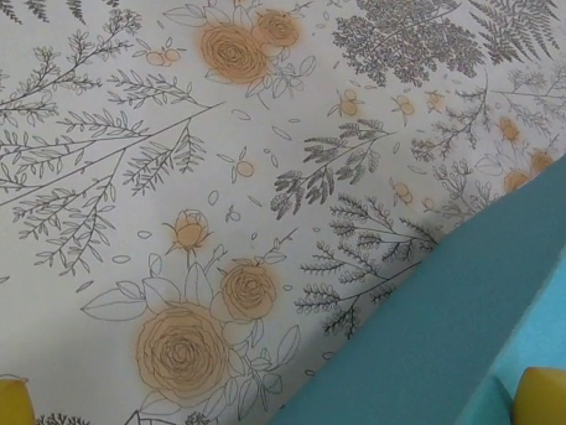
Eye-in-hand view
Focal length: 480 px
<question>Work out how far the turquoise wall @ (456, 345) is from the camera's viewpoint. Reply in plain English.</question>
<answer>The turquoise wall @ (456, 345) has a depth from the camera of 12.1 centimetres.</answer>
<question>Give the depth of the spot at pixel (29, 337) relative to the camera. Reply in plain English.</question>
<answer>From where the picture was taken, the spot at pixel (29, 337) is about 17.8 centimetres away.</answer>
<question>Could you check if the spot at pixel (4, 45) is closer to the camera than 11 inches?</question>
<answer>Yes.</answer>
